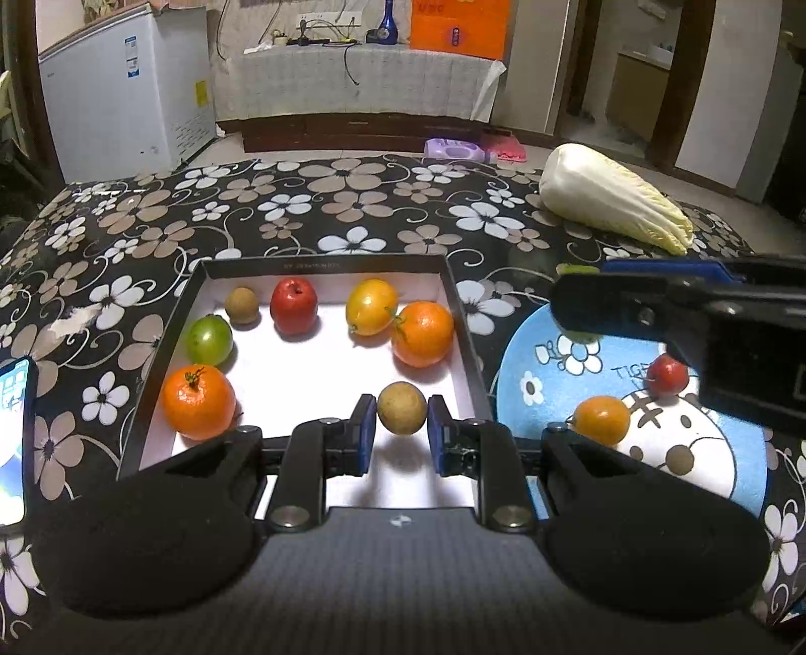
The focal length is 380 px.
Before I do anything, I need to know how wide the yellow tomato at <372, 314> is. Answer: 0.032 m
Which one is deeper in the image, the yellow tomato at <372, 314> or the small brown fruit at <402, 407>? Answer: the yellow tomato
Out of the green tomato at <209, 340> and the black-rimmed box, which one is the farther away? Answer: the black-rimmed box
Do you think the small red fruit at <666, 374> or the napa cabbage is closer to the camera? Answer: the small red fruit
